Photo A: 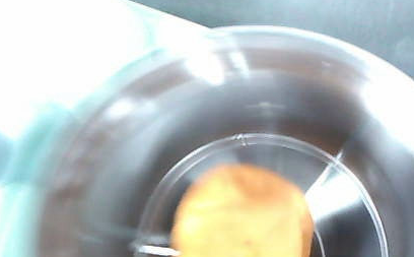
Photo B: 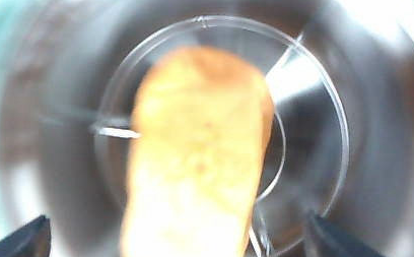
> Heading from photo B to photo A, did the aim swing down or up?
up
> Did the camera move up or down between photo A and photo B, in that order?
down
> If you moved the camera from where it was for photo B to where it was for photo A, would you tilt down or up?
up
